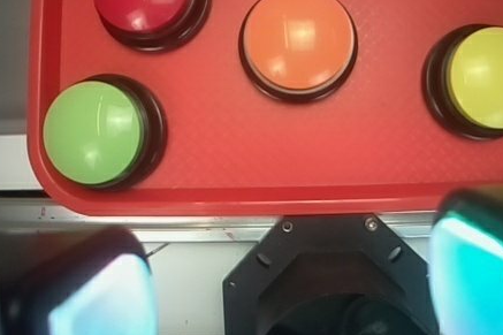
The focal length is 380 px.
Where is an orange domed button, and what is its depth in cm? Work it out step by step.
Position in the image: (296, 39)
Opposite edges: (239, 43), (356, 43)
Span in the image = 356 - 239 = 117 px
True span ≈ 8.0 cm
Distance from the camera = focal length · true span / span in the image = 380 · 8.0 / 117 = 26.0 cm
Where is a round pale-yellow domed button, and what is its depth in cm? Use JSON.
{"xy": [495, 78], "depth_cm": 25.8}
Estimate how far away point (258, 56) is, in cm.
25.7
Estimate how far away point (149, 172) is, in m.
0.275
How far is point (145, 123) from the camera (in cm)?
25.6
